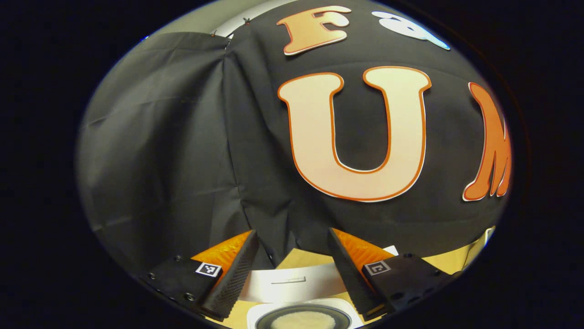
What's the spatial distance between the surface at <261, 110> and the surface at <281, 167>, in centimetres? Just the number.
21.9
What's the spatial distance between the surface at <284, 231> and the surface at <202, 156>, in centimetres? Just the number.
44.3
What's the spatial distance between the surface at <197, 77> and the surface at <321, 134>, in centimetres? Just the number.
55.9
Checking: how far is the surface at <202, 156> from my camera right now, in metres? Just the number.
0.439
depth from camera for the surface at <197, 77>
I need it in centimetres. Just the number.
38.5
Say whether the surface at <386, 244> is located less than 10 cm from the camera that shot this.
no
